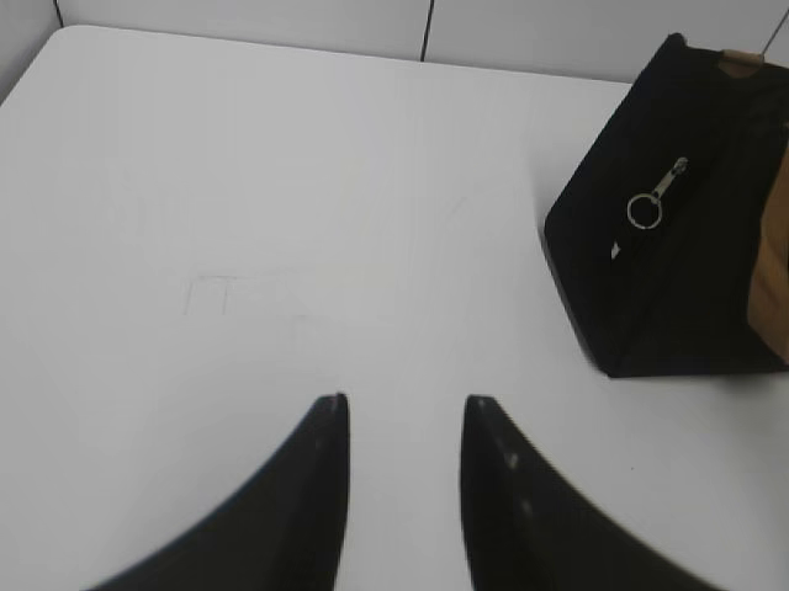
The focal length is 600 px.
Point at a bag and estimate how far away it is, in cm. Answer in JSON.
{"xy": [670, 259], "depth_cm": 36.4}
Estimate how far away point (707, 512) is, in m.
0.352
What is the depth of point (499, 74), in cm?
67.1
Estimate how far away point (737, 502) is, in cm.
35.8
